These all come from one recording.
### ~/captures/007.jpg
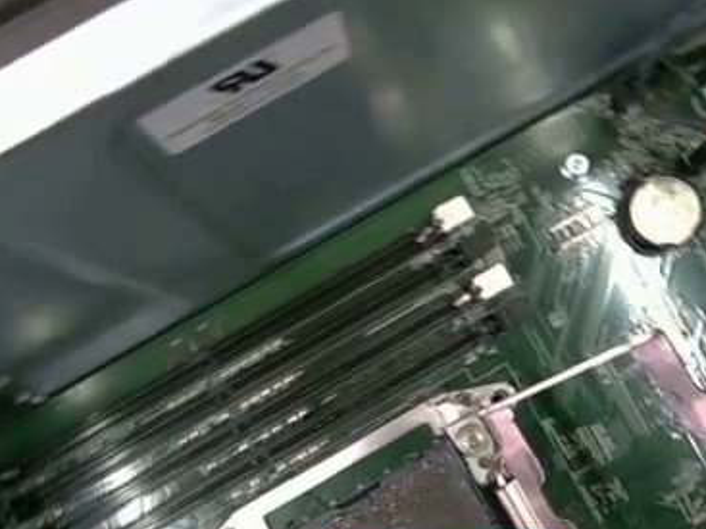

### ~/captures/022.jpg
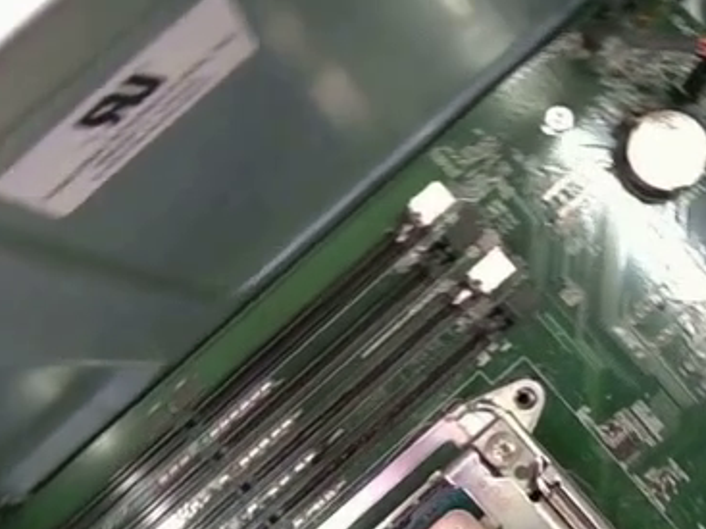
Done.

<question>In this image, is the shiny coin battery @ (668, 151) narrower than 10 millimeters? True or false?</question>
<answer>False</answer>
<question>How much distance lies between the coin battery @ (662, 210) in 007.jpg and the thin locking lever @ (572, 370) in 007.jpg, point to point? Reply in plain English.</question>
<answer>That's roughly 51 millimeters.</answer>
